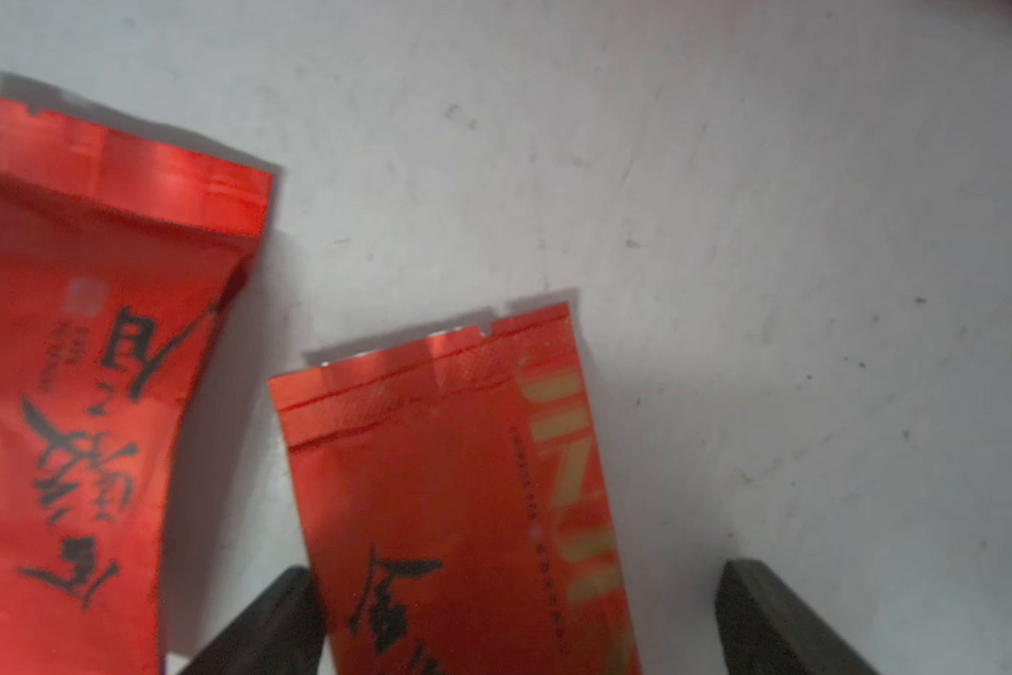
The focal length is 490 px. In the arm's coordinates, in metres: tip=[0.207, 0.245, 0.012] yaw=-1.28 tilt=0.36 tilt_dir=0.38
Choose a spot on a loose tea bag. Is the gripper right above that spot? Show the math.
Loose tea bag: pixel (458, 487)
Spot straight below the gripper: (479, 574)
Gap right in the picture ≈ -0.003 m
Gap up in the picture ≈ 0.022 m
Picture right, in the arm's axes = (cos(yaw), sin(yaw)) = (cos(-1.28), sin(-1.28)) = (0.287, -0.958)
Picture up, in the arm's axes = (-sin(yaw), cos(yaw)) = (0.958, 0.287)
Move = gap right × picture right + gap up × picture up = -0.003 × (0.287, -0.958) + 0.022 × (0.958, 0.287) = (0.020, 0.009) m
Target = tip + move = (0.207, 0.245) + (0.020, 0.009) = (0.227, 0.254) m
Distance to move = √(0.020² + 0.009²) = 0.022 m
Lined up (within 0.02 m)? 0.022 ≥ 0.02, so no
